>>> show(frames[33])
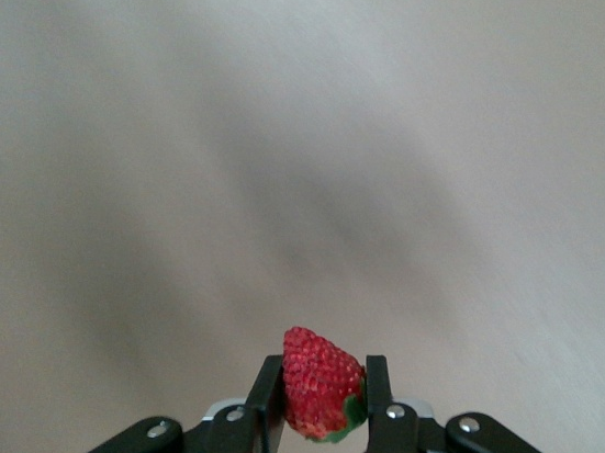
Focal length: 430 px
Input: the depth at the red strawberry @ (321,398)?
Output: approx. 5.2 in
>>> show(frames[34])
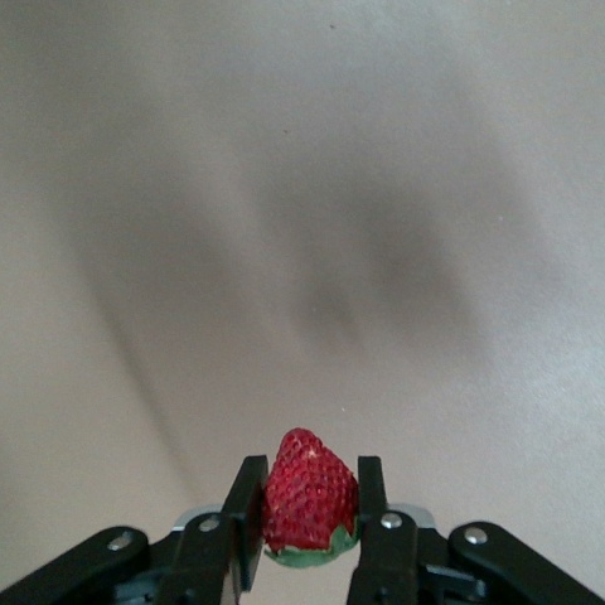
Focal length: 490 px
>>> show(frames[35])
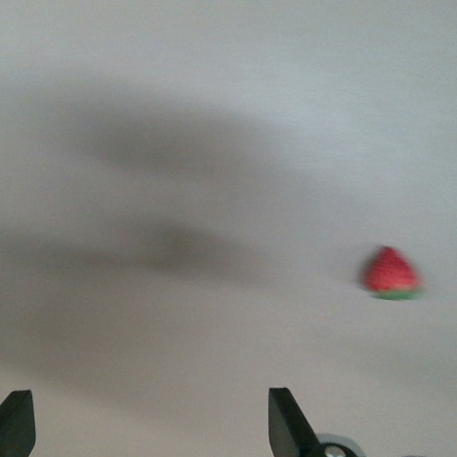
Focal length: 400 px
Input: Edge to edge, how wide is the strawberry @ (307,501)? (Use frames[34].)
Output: approx. 1.1 in
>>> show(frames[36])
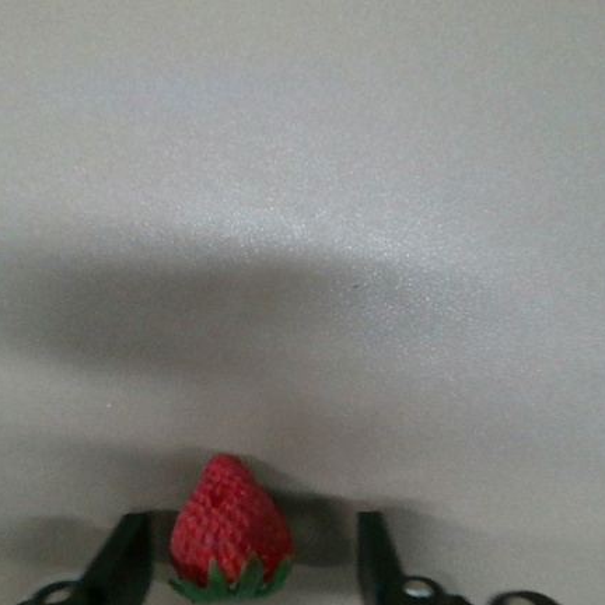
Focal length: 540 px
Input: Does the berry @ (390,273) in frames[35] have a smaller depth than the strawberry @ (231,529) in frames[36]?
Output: no
